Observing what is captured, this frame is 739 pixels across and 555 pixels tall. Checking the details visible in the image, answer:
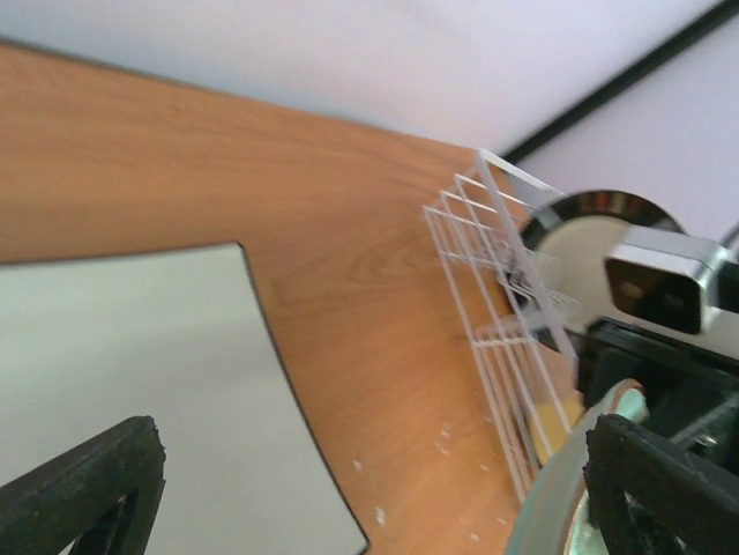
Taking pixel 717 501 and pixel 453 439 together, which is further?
pixel 453 439

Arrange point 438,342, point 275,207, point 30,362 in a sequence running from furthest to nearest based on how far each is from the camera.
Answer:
point 438,342 > point 275,207 > point 30,362

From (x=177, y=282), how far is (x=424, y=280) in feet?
0.991

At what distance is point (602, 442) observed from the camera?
0.088 metres

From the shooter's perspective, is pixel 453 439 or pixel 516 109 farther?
pixel 516 109

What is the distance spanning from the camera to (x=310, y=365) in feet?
1.117

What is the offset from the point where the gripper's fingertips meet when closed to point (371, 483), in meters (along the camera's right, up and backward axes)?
(0.003, -0.115, -0.235)

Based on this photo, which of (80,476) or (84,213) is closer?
(80,476)

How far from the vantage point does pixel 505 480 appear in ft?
1.464

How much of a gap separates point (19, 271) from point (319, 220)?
25.1 centimetres

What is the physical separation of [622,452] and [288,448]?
0.744ft

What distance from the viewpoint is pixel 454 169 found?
73.8 centimetres

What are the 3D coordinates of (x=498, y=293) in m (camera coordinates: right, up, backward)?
(0.186, -0.020, -0.634)

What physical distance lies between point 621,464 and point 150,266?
25.4 centimetres

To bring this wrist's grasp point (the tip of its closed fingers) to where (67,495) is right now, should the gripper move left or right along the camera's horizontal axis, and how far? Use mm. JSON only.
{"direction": "left", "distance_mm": 46}

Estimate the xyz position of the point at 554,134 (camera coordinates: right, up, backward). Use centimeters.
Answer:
(37.7, 28.7, -89.5)

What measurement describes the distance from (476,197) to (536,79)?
196 millimetres

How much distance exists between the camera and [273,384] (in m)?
0.289

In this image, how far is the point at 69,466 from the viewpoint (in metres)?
0.069

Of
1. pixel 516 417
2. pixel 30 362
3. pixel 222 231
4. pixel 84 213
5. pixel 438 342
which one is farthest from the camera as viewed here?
pixel 516 417

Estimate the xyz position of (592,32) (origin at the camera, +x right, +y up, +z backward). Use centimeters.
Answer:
(31.8, 34.3, -62.4)

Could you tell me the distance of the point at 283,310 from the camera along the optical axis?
1.142 ft

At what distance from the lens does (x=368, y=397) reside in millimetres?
369

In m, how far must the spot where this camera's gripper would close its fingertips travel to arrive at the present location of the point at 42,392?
0.181

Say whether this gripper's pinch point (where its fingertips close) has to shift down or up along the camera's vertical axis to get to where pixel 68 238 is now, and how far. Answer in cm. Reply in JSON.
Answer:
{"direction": "up", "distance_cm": 5.8}

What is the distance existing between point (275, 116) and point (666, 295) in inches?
15.06

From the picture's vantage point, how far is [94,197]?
0.923ft
